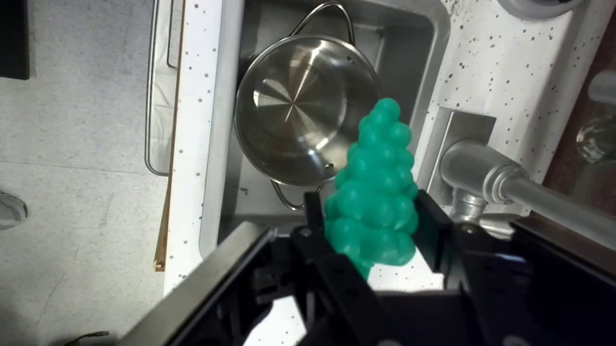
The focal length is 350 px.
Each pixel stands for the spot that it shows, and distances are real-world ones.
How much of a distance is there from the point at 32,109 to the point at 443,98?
77.2 centimetres

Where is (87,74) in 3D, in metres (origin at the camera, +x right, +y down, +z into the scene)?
(-0.439, -0.197, 0.706)

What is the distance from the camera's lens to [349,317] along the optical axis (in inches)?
2.97

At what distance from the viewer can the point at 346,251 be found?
13.9cm

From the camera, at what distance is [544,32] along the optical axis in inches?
12.43

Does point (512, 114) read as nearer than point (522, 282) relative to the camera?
No

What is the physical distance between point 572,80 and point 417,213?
0.971ft

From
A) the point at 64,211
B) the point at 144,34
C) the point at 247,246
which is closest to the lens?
the point at 247,246

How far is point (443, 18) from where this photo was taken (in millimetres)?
280

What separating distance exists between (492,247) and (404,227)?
0.038 metres

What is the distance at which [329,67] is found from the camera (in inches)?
11.79

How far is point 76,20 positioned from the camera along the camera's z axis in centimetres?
67.3

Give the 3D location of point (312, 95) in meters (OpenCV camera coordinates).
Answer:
(0.004, -0.068, 0.308)

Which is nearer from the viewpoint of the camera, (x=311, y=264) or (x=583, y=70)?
(x=311, y=264)

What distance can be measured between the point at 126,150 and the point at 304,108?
23.86 inches

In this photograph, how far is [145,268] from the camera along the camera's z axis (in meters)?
0.879

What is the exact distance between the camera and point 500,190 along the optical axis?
0.265m

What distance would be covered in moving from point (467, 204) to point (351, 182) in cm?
18.5

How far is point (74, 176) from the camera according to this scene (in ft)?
2.499

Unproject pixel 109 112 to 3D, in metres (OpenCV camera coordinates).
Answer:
(-0.413, -0.128, 0.738)

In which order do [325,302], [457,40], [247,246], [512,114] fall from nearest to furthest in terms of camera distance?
[325,302] < [247,246] < [457,40] < [512,114]

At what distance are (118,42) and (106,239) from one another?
444 mm

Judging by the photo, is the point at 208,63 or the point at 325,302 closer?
the point at 325,302
